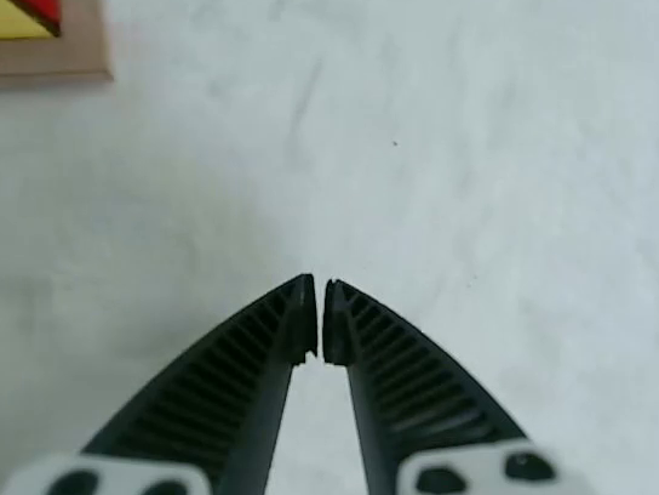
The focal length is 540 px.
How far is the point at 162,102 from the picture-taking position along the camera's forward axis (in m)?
0.185

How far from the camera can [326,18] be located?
195 millimetres

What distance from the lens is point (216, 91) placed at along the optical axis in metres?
0.188

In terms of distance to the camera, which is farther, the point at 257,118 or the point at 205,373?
the point at 257,118

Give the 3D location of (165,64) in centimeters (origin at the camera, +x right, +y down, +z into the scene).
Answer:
(-5.5, -6.1, 18.6)

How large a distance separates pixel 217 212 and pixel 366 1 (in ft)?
0.310

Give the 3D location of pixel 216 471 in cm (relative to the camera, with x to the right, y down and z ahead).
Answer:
(-1.6, 3.2, 8.1)

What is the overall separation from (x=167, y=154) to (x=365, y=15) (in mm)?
87

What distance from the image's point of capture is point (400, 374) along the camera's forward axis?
0.335 ft

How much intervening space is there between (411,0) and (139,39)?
0.097 meters

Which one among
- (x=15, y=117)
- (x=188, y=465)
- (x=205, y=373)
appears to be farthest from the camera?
(x=15, y=117)

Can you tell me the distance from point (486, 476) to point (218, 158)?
13.8cm

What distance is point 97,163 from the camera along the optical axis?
18.0cm

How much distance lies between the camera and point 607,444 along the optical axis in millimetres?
194

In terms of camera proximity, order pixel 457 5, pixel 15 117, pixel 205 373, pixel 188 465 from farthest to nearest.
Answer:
pixel 457 5 > pixel 15 117 > pixel 205 373 > pixel 188 465

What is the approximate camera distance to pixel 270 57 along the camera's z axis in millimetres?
191

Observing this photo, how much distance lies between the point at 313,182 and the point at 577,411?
125 millimetres

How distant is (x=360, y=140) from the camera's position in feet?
0.632

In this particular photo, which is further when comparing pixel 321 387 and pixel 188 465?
pixel 321 387

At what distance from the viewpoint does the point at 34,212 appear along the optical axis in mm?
177

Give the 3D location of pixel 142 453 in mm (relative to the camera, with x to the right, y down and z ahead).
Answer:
(-28, 31, 84)

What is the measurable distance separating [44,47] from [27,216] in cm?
5.3
